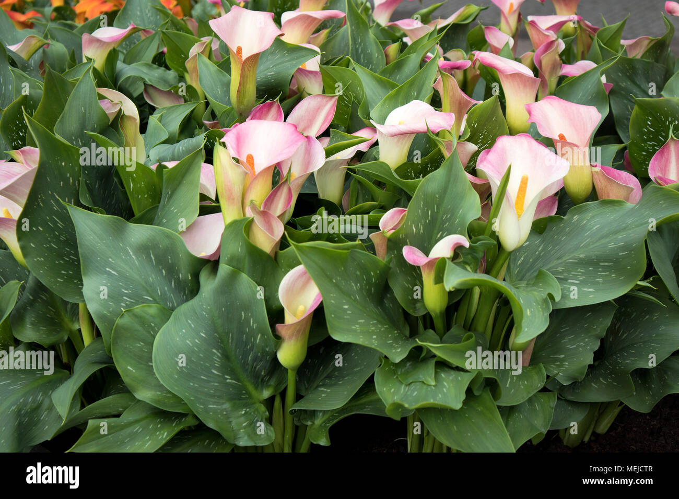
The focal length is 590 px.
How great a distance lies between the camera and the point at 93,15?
166cm

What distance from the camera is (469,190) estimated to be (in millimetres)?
675

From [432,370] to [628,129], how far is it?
2.36 ft

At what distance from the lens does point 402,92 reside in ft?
2.85

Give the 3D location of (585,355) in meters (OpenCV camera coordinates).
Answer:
(0.31, 0.13, 0.75)

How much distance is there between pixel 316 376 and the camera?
746 millimetres

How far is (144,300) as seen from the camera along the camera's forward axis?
71cm

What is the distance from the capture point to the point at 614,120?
109 centimetres

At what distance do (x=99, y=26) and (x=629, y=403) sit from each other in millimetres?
1344

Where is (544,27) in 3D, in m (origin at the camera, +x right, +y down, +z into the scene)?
(0.42, -0.46, 1.23)

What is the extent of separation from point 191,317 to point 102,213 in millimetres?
214

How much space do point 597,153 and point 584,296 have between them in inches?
12.8

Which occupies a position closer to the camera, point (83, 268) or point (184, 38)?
point (83, 268)

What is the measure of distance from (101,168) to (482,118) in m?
0.54

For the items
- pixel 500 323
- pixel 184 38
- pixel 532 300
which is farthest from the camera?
pixel 184 38

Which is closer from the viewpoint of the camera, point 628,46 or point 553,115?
point 553,115

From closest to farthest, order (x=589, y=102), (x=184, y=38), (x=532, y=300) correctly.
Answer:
(x=532, y=300), (x=589, y=102), (x=184, y=38)

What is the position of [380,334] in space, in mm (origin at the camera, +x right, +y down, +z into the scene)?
(46, 95, 658)

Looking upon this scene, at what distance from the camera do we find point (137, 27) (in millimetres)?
1165

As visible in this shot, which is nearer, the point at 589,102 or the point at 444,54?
the point at 589,102

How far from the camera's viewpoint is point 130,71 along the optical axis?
1.14 metres

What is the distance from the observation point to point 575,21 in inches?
51.6

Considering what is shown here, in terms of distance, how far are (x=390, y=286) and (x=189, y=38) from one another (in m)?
0.73
